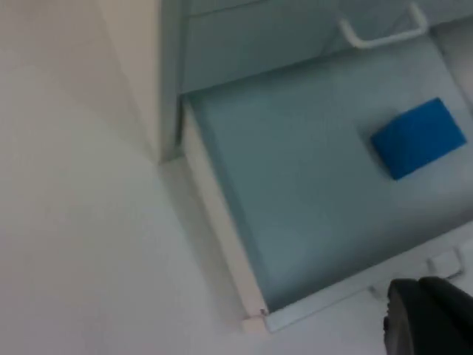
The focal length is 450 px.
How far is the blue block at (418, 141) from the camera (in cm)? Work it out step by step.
True span ≈ 5.1 cm
Endpoints: (403, 113), (430, 162)
Apparent span = √((430 − 403)² + (162 − 113)²) = 56 px
Distance from the camera = focal length × true span / apparent span = 450 × 5.1 / 56 = 41.0 cm
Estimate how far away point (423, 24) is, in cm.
37.8
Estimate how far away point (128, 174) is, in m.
0.413
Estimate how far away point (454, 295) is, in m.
0.105
